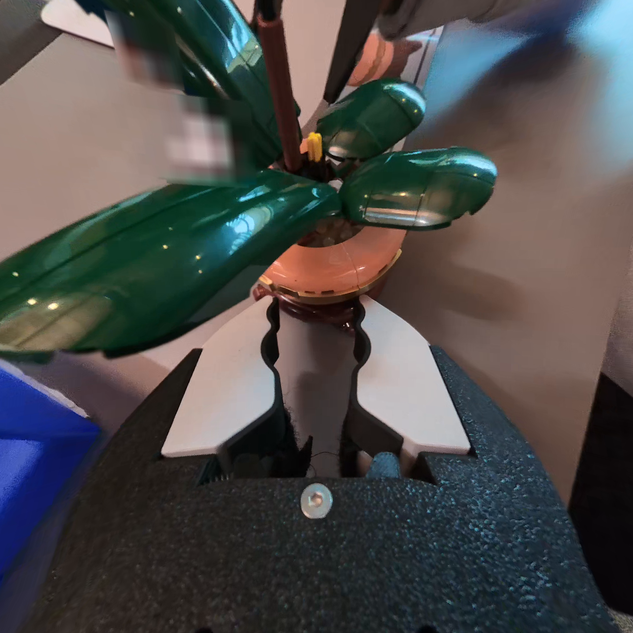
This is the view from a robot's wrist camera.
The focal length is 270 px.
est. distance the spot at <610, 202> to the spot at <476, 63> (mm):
167
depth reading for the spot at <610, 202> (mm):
186
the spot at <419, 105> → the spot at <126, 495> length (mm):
153
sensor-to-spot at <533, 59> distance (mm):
234
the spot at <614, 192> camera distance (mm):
188
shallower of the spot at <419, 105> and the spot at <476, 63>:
spot at <419, 105>
